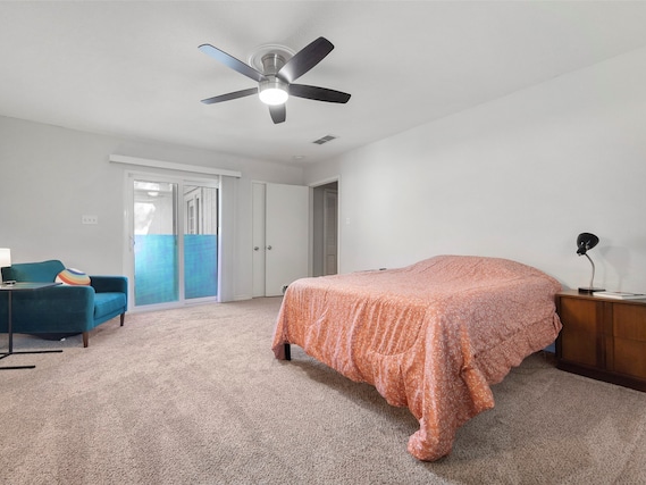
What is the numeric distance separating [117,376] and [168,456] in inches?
46.1

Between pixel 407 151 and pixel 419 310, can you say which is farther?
pixel 407 151

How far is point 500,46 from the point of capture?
2.28 meters

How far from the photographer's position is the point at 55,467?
134cm

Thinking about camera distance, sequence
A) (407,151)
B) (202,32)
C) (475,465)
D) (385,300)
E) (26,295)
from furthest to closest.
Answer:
(407,151) > (26,295) > (202,32) > (385,300) > (475,465)

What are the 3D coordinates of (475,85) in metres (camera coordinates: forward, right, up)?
(2.87, 1.43, 1.47)

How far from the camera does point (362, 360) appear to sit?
1823 mm

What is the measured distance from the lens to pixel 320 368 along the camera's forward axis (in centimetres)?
243

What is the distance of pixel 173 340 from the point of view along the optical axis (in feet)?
10.3

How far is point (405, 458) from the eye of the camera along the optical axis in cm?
141

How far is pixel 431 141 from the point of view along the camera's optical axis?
3.77 metres

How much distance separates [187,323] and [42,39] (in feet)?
9.61

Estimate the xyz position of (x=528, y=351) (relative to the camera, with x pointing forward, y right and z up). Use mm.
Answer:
(2081, 1398, -742)

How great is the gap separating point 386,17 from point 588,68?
1.89 m

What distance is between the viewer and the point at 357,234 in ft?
15.9

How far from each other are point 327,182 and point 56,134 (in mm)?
3845

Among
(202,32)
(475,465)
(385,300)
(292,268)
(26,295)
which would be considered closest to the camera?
(475,465)

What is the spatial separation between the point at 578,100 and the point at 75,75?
4344 millimetres

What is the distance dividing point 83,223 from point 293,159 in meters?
3.27

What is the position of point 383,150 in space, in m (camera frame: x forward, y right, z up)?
(4.43, 0.87, 1.32)

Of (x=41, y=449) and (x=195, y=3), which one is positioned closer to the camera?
(x=41, y=449)

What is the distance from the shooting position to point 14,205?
3.65 m

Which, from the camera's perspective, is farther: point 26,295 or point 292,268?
point 292,268
